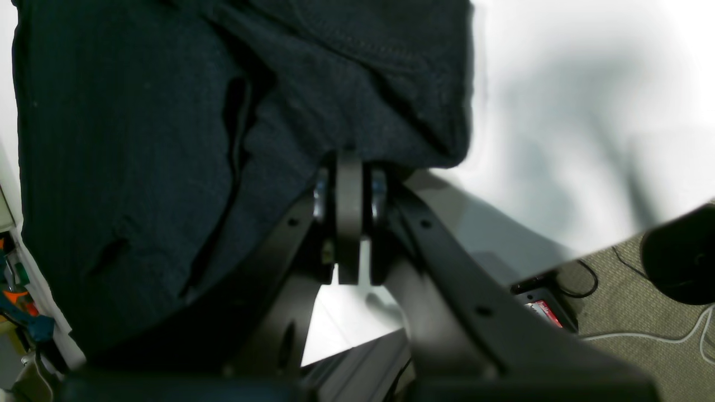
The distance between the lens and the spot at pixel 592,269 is 681 millimetres.
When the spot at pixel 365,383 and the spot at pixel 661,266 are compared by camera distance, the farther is the spot at pixel 661,266.
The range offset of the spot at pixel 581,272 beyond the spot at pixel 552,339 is 642 millimetres.
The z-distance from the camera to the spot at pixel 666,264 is 596 millimetres.
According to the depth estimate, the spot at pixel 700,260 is 566 millimetres from the camera.
